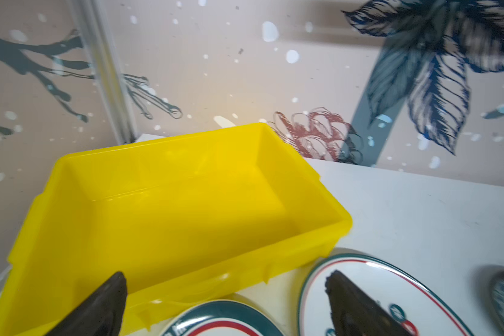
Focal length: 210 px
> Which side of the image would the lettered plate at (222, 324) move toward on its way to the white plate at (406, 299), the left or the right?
right
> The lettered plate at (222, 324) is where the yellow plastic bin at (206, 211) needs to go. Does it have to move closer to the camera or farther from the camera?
closer
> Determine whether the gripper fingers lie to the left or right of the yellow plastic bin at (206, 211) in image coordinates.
right
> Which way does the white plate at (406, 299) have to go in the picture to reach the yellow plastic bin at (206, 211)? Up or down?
up
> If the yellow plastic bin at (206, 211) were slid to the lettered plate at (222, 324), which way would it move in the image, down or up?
down
